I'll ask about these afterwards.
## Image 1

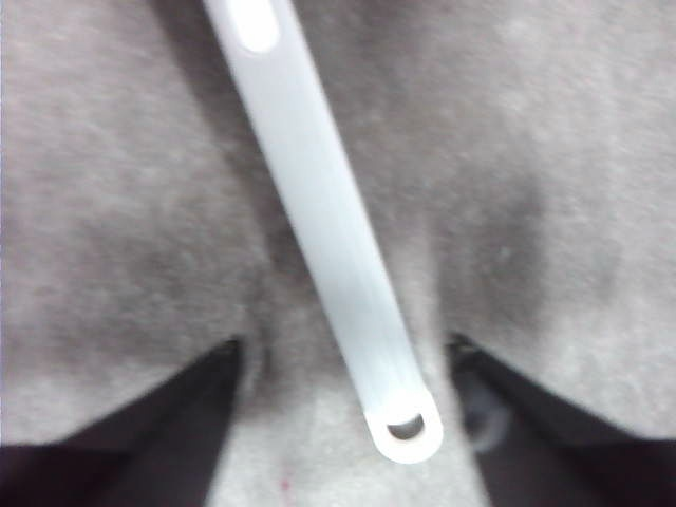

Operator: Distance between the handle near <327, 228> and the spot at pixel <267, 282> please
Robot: about 2.6 cm
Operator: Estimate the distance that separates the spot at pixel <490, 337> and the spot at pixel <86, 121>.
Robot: about 13.0 cm
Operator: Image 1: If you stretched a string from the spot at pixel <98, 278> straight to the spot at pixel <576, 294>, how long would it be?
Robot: about 14.0 cm
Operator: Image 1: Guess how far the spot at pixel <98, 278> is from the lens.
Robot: about 13.1 cm
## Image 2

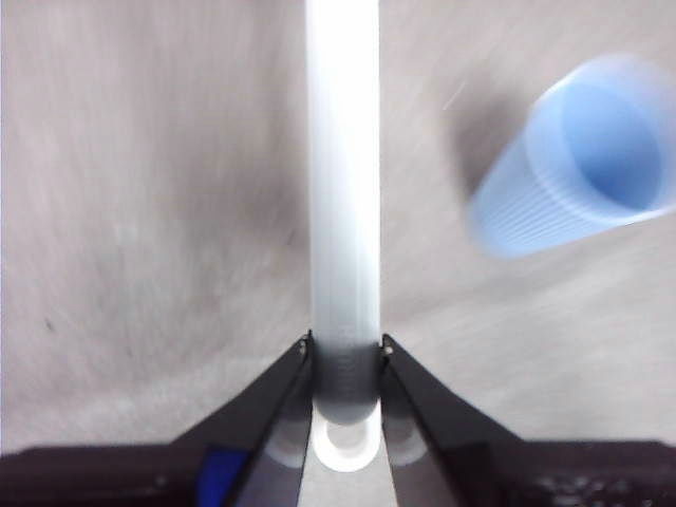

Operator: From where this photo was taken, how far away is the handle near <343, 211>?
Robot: about 11.3 cm
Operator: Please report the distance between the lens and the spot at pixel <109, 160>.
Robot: about 30.7 cm
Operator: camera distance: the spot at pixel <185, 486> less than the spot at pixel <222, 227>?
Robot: yes
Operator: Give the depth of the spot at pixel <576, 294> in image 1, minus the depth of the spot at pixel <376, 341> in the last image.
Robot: 3.0 cm
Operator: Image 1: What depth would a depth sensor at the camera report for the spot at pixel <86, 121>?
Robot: about 12.9 cm
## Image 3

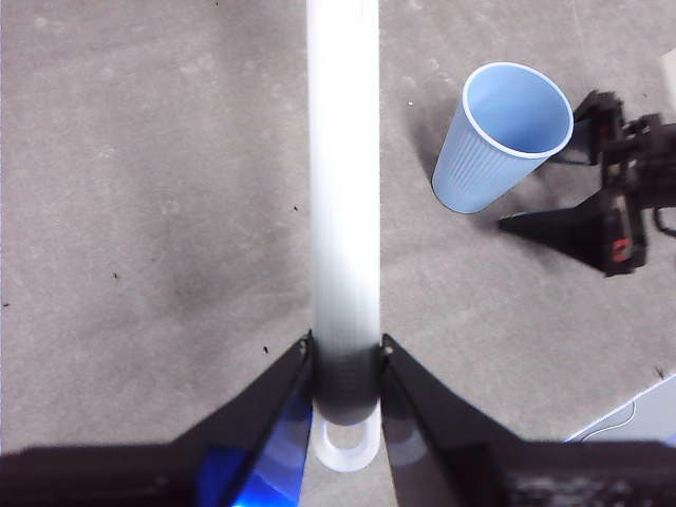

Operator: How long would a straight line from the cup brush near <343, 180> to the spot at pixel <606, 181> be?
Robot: about 30.7 cm
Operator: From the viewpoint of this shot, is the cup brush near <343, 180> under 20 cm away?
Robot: yes
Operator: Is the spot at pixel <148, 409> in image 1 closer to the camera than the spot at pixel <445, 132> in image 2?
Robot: yes
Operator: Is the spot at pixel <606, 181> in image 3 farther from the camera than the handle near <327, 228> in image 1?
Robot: yes
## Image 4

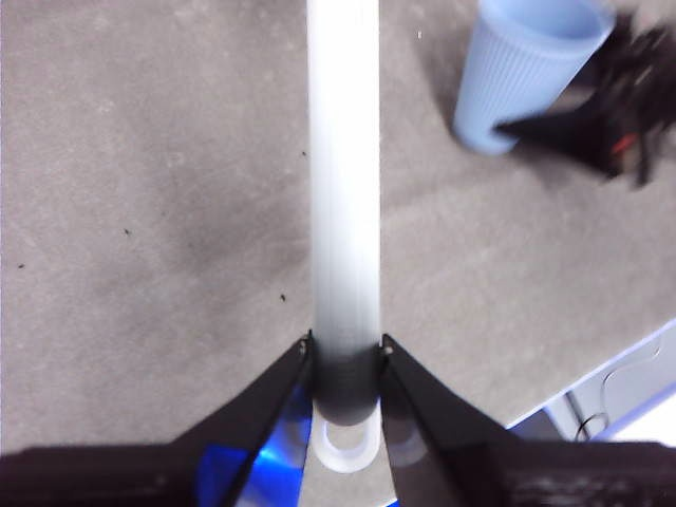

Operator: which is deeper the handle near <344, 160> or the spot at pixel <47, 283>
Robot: the spot at pixel <47, 283>
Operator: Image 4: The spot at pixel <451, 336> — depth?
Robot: about 35.4 cm
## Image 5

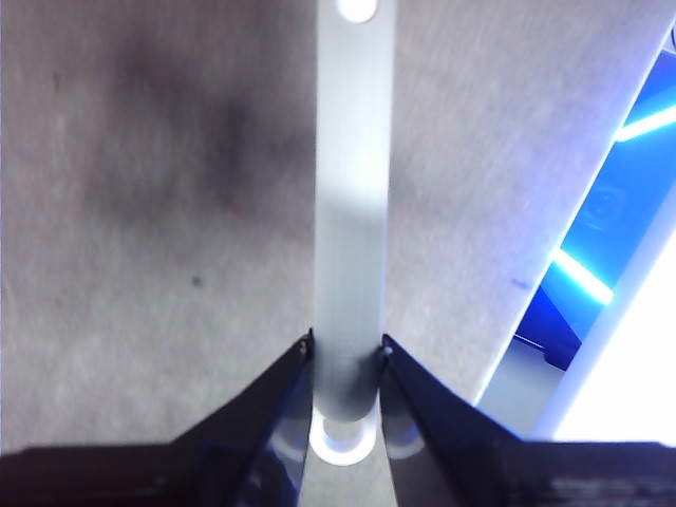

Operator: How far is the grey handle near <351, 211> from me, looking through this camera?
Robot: about 11.3 cm
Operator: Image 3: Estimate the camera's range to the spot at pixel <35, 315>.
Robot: about 33.8 cm
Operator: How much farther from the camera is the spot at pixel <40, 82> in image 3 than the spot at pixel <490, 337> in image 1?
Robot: 27.0 cm
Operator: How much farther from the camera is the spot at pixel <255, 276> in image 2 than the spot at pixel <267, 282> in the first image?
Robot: 16.5 cm
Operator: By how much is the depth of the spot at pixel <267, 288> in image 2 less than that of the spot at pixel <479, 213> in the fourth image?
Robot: 8.9 cm
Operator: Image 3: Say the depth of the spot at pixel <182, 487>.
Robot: about 5.2 cm
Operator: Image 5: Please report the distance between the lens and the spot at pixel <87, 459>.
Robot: about 5.5 cm
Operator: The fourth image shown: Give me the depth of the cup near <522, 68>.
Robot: about 30.0 cm
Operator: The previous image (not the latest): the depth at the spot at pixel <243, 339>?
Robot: about 33.7 cm
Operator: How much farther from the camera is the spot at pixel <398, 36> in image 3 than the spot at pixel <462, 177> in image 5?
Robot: 28.8 cm
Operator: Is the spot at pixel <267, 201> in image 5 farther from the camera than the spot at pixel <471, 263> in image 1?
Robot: yes
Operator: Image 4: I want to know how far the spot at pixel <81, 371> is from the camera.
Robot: about 31.9 cm
